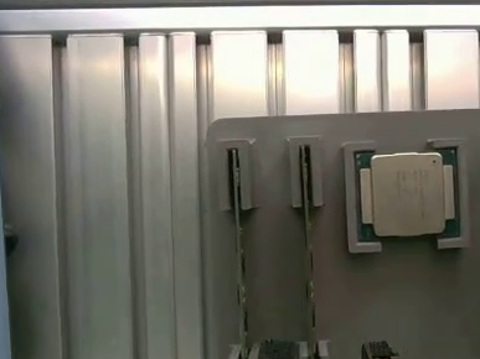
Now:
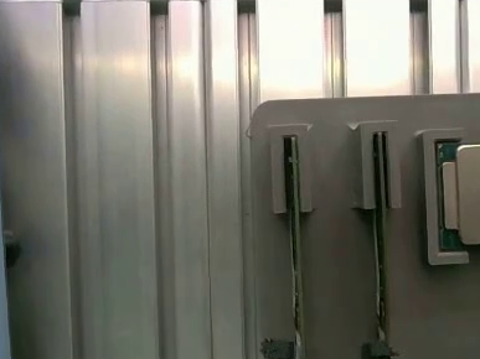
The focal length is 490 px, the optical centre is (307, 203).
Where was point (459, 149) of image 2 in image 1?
[373, 158]
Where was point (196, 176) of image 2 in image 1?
[162, 180]
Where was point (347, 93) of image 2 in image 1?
[286, 111]
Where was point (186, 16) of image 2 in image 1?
[154, 48]
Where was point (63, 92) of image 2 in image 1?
[53, 111]
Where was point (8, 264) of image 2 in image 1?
[7, 252]
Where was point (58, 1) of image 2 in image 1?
[49, 37]
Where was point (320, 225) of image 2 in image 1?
[262, 221]
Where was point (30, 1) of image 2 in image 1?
[25, 37]
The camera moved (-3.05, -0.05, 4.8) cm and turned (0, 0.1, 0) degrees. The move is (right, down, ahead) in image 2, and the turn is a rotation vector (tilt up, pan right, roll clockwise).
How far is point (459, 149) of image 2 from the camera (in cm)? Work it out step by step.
Match in image 1: (373, 158)
Lens distortion: small
Corrected for the turn = (373, 158) rotated by (0, -0.1, 0) degrees = (372, 158)
Shift in x = 372 − 459 = -87 px
Pixels from centre = 372 − 307 = 65 px
Depth = (focal length × move right − pixels from centre × move ahead) / shift = (490 × (-3.05) − 65 × 4.8) / (-87) = (-1494.5 − 312) / (-87) = -1806.5 / (-87) = 20.8 cm
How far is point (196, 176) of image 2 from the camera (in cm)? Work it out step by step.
Match in image 1: (162, 180)
Lens distortion: small
Corrected for the turn = (162, 180) rotated by (0, -0.1, 0) degrees = (161, 180)
Shift in x = 161 − 196 = -35 px
Pixels from centre = 161 − 307 = -146 px
Depth = (focal length × move right − pixels from centre × move ahead) / shift = (490 × (-3.05) − (-146) × 4.8) / (-35) = (-1494.5 − (-700.8)) / (-35) = -793.7 / (-35) = 22.7 cm
